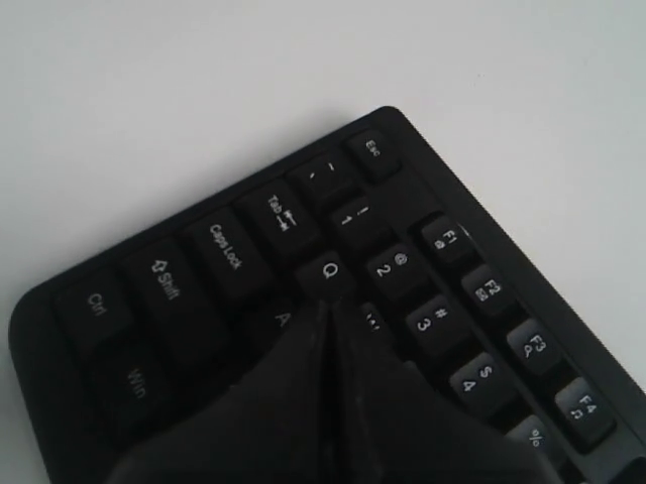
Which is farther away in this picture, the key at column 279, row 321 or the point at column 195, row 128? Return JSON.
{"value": "point at column 195, row 128"}

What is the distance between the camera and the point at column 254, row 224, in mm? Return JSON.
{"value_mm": 151}

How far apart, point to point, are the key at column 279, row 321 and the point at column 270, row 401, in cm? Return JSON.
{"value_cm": 6.8}

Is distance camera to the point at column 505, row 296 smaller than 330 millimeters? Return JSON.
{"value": true}

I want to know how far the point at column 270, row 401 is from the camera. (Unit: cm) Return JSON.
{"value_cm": 7.0}

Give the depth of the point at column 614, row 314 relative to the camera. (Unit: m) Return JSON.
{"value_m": 0.171}

